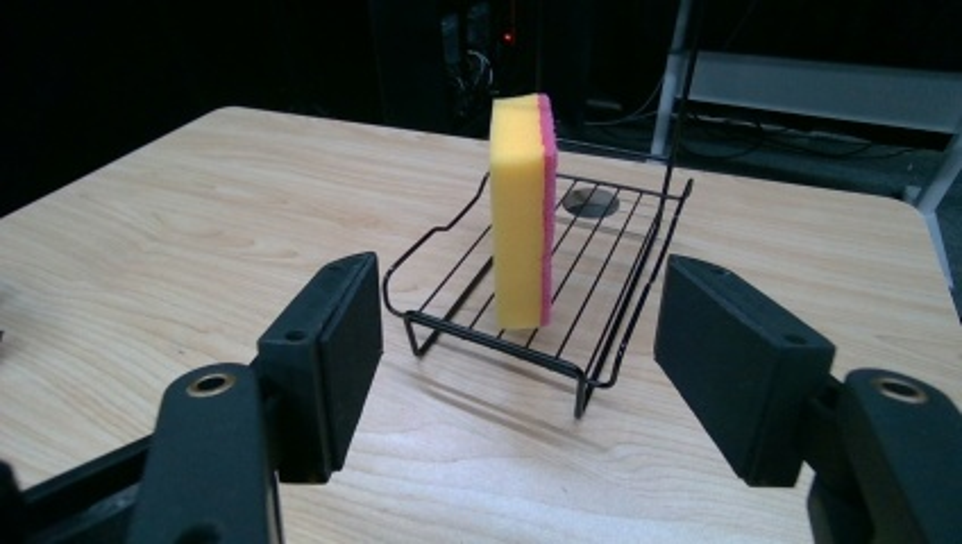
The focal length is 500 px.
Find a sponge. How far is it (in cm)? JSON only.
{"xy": [520, 216], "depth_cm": 23.0}
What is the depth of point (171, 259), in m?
0.423
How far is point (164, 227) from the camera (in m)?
0.462
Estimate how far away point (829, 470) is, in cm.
6.6
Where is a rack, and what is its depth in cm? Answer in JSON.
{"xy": [602, 273], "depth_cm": 36.6}
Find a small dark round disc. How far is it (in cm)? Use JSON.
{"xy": [591, 202], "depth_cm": 43.4}
